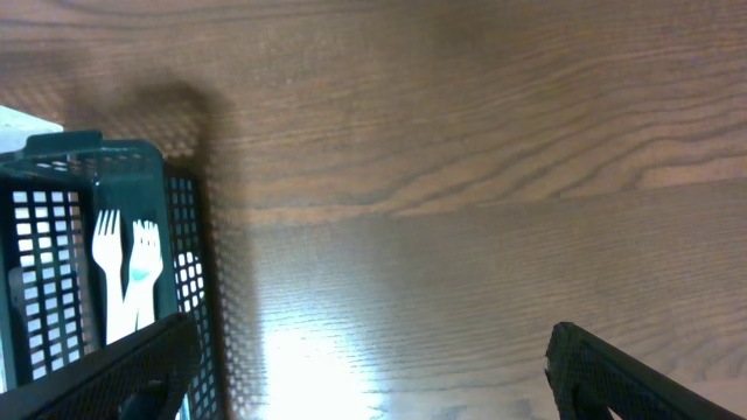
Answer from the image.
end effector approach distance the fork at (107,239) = 22.8 centimeters
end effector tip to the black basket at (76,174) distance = 34.0 centimeters
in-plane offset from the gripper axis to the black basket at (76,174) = Left: 25.0 centimeters, then down: 3.5 centimeters
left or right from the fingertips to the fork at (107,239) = Left
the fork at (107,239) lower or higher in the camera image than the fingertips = Higher
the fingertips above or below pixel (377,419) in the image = Above
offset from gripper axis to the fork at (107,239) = Left: 24.2 centimeters, then down: 9.8 centimeters
